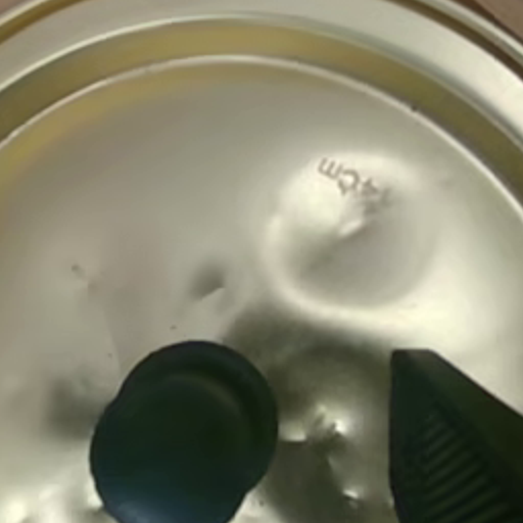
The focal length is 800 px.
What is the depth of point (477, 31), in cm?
13.8
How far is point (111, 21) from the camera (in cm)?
14.7
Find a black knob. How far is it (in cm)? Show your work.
Position in the image: (184, 440)
Edges: (115, 396), (254, 489)
Size in pixels = sqrt((254 - 115)^2 + (489 - 396)^2) = 167 px
Real size: about 2.5 cm
Depth = focal length * real size / size in pixels = 800 * 2.5 / 167 = 12.0 cm
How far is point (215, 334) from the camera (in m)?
0.137
